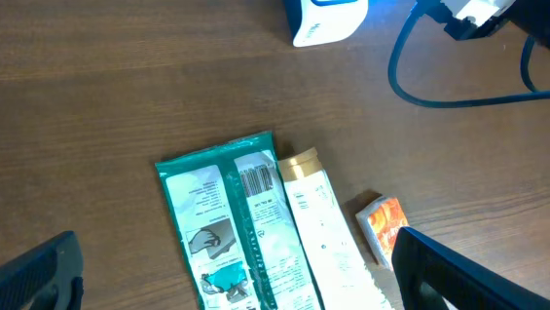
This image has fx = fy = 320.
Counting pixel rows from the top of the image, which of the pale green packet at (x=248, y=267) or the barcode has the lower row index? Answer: the barcode
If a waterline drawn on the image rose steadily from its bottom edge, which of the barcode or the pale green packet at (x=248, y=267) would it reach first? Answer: the pale green packet
